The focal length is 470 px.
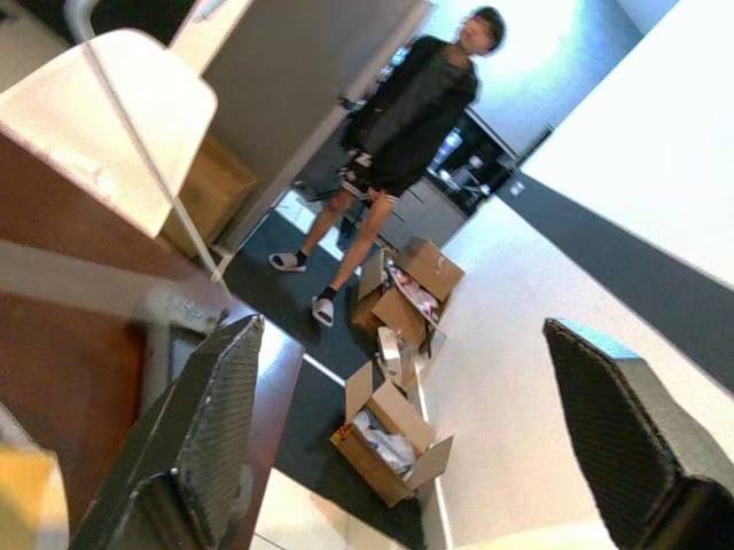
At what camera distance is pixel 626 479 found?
77 mm

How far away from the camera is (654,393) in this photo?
7.8 centimetres

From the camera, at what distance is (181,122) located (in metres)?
1.079

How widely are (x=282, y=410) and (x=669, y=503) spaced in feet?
1.494

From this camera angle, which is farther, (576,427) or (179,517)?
(576,427)

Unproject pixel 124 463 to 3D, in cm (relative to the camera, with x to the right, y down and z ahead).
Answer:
(-3.5, 2.9, 6.8)

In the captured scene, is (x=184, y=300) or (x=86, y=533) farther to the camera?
(x=184, y=300)

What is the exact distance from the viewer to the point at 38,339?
35.3 centimetres

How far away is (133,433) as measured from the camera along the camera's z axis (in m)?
0.074

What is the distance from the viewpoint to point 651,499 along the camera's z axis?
0.070 m

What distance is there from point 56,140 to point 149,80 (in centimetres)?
23.9

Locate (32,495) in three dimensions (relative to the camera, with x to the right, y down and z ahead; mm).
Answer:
(-151, 105, 213)

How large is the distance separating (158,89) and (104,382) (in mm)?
886

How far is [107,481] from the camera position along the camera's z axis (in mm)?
66

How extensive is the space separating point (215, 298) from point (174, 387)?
0.511 meters

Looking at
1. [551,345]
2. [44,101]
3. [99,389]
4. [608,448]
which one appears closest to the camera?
[608,448]

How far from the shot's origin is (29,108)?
3.253 ft

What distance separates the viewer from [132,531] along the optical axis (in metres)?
0.062

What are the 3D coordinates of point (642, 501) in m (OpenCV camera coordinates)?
(0.043, 0.037, 0.072)

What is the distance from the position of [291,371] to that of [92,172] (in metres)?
0.809

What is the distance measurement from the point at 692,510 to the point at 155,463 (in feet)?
0.250

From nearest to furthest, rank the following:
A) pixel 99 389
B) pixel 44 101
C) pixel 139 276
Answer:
1. pixel 99 389
2. pixel 139 276
3. pixel 44 101

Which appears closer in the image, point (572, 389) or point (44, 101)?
point (572, 389)
